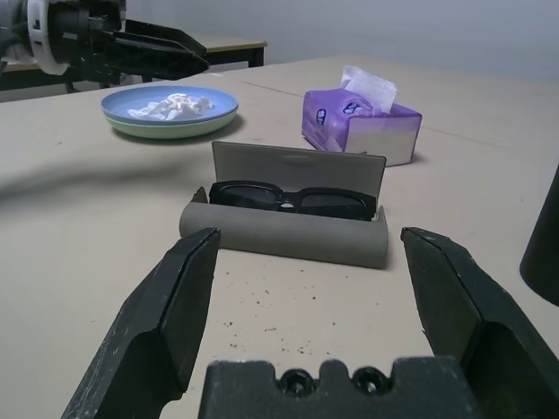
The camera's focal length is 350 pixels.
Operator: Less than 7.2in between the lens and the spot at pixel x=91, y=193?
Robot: Nope.
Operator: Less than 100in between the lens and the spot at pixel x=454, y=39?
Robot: Yep.
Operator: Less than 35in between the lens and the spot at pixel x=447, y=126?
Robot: Yep.
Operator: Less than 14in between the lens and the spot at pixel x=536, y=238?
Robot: Yep.
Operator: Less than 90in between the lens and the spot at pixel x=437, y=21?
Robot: Yep.
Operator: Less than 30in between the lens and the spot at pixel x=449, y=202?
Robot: Yep.
